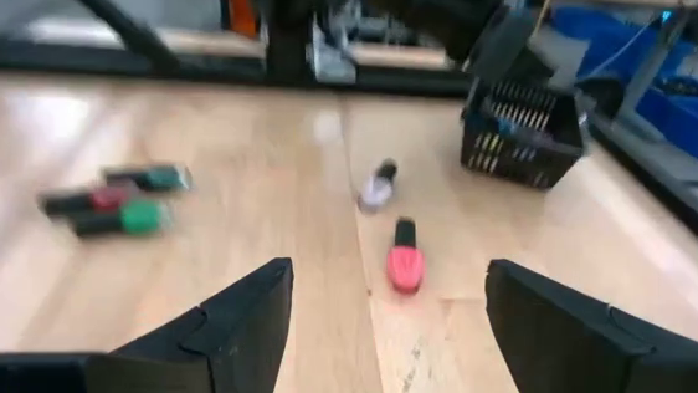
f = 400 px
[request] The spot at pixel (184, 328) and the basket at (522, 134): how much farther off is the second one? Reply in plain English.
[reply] Looks like 0.283 metres.
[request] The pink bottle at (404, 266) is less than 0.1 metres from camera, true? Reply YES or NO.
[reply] NO.
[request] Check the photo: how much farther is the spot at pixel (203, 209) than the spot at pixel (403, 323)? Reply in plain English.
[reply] Estimated 0.061 metres.
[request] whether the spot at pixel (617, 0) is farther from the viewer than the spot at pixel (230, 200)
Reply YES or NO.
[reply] YES.
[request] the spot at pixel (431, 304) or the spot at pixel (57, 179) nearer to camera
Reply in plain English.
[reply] The nearer one is the spot at pixel (431, 304).
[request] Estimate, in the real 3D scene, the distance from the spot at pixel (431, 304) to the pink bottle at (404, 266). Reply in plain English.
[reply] Roughly 0.030 metres in a straight line.
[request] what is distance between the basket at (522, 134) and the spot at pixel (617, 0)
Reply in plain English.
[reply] About 2.126 metres.
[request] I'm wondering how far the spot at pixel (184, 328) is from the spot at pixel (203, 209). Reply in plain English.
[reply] Straight line: 0.259 metres.
